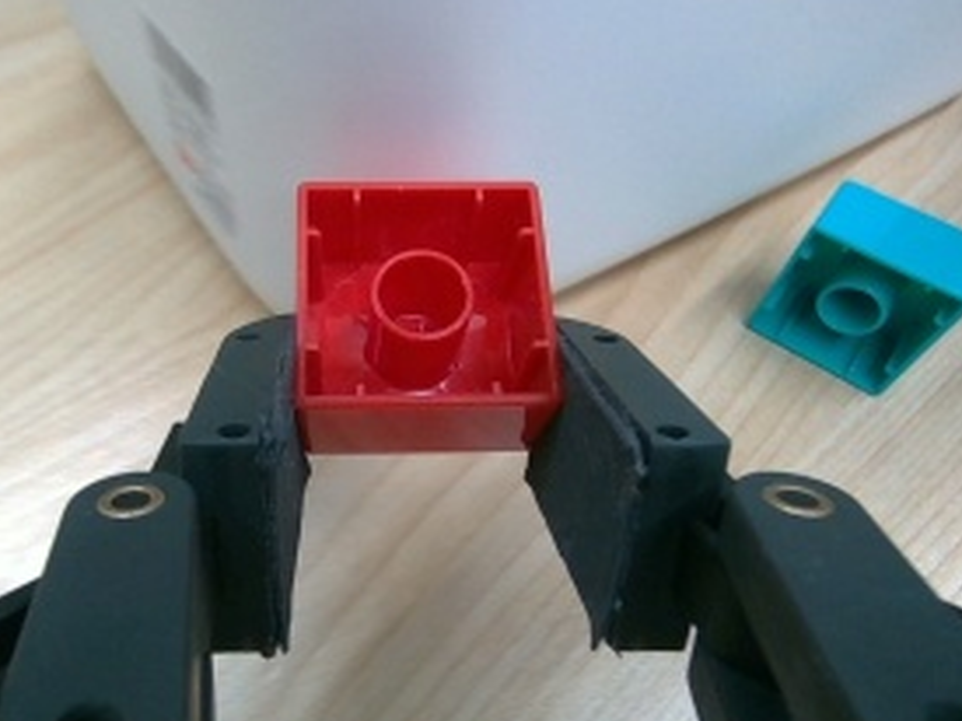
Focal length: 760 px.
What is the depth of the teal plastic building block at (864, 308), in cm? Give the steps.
Actual span ≈ 3.6 cm
Opposite edges: (831, 368), (917, 212)
Span in the image = √((917 − 831)² + (368 − 212)²) = 178 px
Distance from the camera = focal length × actual span / span in the image = 760 × 3.6 / 178 = 15.4 cm
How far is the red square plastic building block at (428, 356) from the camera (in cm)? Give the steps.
Actual span ≈ 3.6 cm
Opposite edges: (428, 187), (428, 449)
Span in the image = 449 − 187 = 262 px
Distance from the camera = focal length × actual span / span in the image = 760 × 3.6 / 262 = 10.4 cm
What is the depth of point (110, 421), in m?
0.16
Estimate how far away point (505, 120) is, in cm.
10.9
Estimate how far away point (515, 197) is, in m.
0.10
